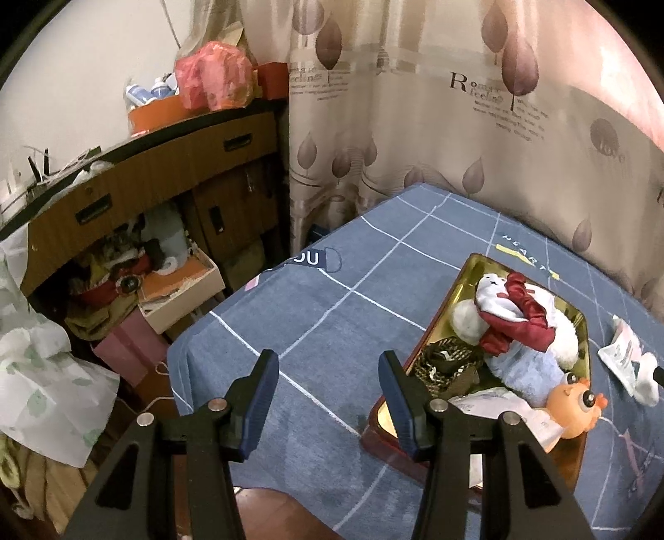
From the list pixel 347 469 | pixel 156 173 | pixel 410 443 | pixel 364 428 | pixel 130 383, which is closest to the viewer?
pixel 410 443

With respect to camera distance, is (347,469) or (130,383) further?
(130,383)

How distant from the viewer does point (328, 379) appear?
0.657ft

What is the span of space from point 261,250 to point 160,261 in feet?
1.269

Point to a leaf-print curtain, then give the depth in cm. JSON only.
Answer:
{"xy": [415, 125], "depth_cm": 46.1}

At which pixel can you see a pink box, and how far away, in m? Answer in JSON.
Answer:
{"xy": [129, 353], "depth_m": 0.639}

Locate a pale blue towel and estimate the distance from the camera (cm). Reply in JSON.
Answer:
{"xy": [523, 374], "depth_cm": 15.3}

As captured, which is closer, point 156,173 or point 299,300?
point 299,300

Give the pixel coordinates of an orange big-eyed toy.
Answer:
[575, 409]

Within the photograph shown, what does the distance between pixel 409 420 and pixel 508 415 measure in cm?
3.6

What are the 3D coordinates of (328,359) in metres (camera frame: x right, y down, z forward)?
(0.001, 0.063, 0.217)

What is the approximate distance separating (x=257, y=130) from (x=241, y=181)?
163 millimetres

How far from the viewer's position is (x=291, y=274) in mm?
289

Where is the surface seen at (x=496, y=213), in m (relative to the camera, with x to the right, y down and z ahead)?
(0.366, -0.158, 0.448)

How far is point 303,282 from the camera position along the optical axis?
283 mm

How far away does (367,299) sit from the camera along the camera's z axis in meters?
0.272

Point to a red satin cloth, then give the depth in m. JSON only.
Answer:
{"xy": [527, 328], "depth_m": 0.130}

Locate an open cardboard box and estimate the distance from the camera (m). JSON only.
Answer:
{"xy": [187, 295], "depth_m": 0.680}

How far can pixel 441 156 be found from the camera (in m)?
0.481

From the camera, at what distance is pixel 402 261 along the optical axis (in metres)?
0.321

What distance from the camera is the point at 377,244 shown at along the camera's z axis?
34.3cm

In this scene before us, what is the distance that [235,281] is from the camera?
899 mm

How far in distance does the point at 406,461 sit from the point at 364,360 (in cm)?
10.3
